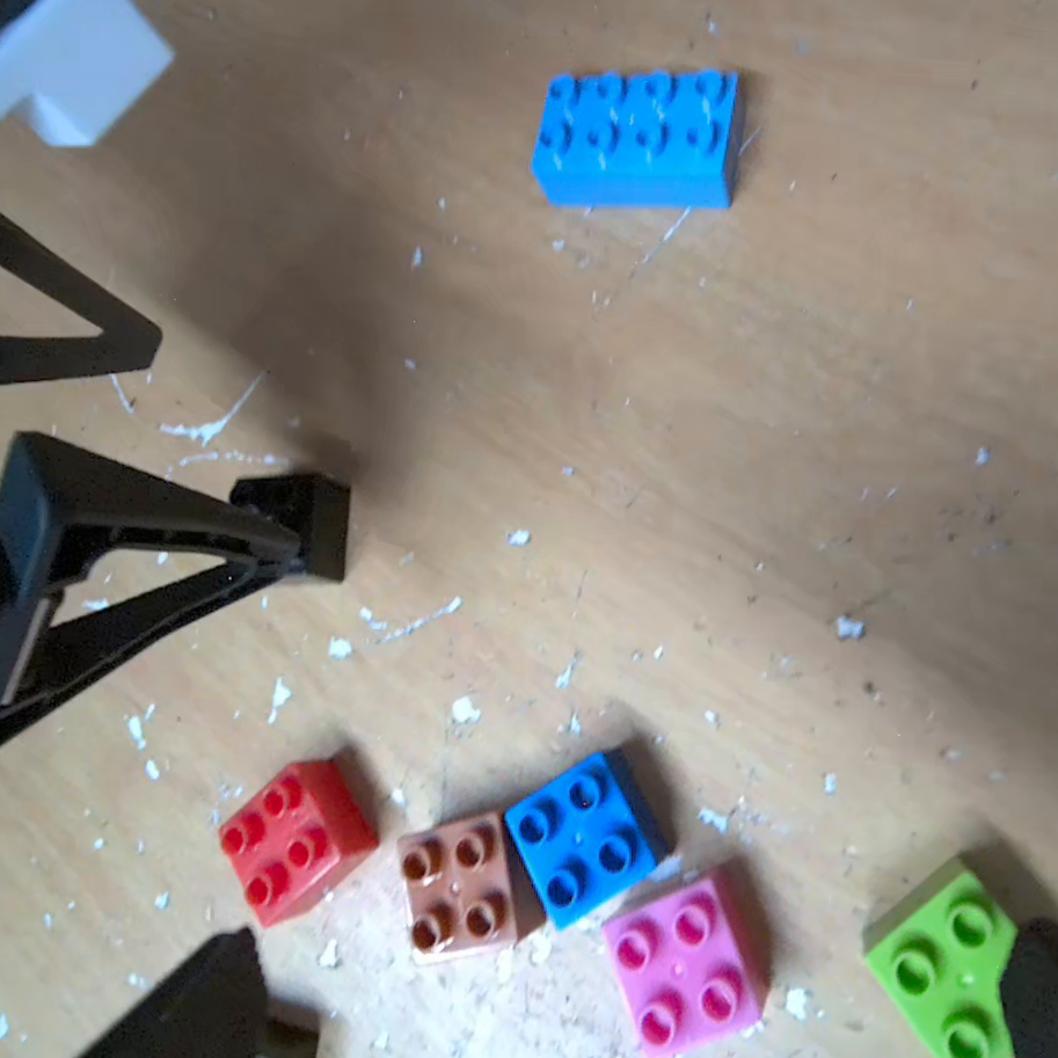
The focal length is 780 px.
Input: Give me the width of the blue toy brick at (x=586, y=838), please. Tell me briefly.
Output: Best guess: 35 millimeters.
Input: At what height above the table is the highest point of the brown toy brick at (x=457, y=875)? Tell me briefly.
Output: It reaches 24 millimeters.
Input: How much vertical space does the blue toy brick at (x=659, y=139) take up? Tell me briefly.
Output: It stands 23 millimeters high.
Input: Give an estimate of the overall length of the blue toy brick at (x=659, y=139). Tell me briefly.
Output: I'd put the blue toy brick at (x=659, y=139) at 63 millimeters.
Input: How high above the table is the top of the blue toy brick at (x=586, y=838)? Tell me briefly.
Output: Its top is 25 millimeters up.
